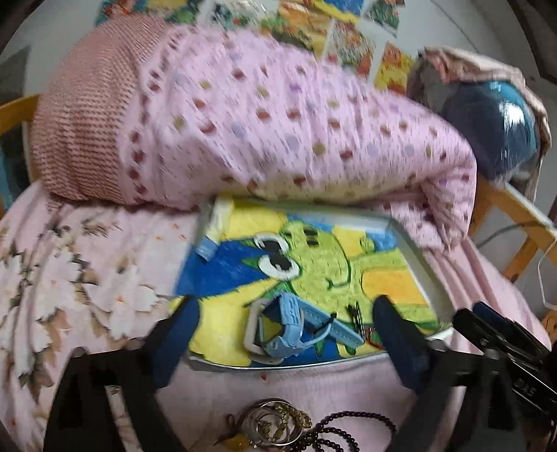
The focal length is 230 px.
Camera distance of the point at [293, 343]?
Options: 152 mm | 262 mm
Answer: 152 mm
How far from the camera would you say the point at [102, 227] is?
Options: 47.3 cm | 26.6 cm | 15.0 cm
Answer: 26.6 cm
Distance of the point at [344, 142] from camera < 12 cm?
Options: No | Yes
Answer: No
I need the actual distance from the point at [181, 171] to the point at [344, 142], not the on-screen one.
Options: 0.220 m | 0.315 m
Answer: 0.220 m
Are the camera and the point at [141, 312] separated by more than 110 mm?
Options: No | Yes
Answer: Yes
